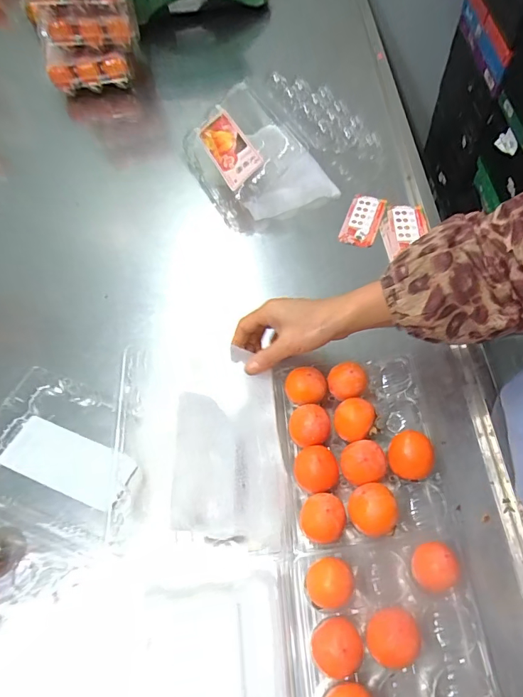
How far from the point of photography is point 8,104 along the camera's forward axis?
35.08 inches

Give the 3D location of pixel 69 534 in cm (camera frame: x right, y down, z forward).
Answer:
(-18.6, 18.6, 44.0)

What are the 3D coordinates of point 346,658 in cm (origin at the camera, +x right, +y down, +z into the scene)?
(6.6, 24.1, 31.2)

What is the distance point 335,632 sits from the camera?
1.074 feet

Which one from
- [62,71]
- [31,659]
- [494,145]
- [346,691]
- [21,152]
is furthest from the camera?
[494,145]

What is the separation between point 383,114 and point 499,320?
0.736 meters

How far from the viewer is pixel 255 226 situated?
64.4 centimetres

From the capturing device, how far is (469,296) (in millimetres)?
368

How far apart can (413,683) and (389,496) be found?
0.510 feet

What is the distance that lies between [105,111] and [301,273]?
50.7cm

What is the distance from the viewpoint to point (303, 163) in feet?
2.033

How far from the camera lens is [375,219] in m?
0.623

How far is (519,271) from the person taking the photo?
348mm

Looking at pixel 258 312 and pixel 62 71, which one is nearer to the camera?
pixel 258 312

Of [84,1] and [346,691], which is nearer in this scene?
[346,691]

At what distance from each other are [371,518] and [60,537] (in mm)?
304

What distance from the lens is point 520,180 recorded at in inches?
43.48

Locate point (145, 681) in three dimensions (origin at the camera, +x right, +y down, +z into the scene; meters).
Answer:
(-0.098, 0.288, 0.366)

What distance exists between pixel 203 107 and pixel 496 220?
0.756 metres

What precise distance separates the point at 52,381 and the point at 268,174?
379mm

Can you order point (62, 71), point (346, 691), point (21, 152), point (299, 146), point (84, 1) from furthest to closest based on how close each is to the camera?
point (21, 152) > point (62, 71) > point (84, 1) > point (299, 146) > point (346, 691)

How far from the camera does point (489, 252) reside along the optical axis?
353 mm

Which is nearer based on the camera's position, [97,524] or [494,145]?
[97,524]
